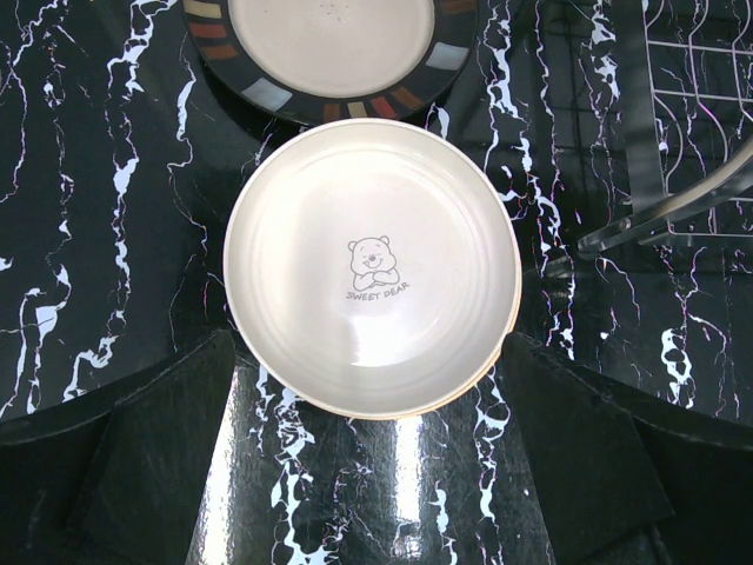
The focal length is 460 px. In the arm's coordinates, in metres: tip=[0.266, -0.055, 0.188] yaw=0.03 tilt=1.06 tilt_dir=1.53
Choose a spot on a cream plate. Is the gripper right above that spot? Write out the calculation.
Cream plate: at (372, 259)
Where the gripper would land: (339, 360)
Gap right in the picture ≈ 0.020 m
Gap up in the picture ≈ 0.070 m
Picture right, in the arm's axes = (cos(yaw), sin(yaw)) = (cos(0.03), sin(0.03)) = (1.000, 0.030)
Picture up, in the arm's axes = (-sin(yaw), cos(yaw)) = (-0.030, 1.000)
Move = gap right × picture right + gap up × picture up = 0.020 × (1.000, 0.030) + 0.070 × (-0.030, 1.000) = (0.018, 0.071) m
Goal = tip + move = (0.266, -0.055) + (0.018, 0.071) = (0.284, 0.016) m
Distance to move = √(0.018² + 0.071²) = 0.073 m
Lined up (within 0.02 m)? 0.073 ≥ 0.02, so no
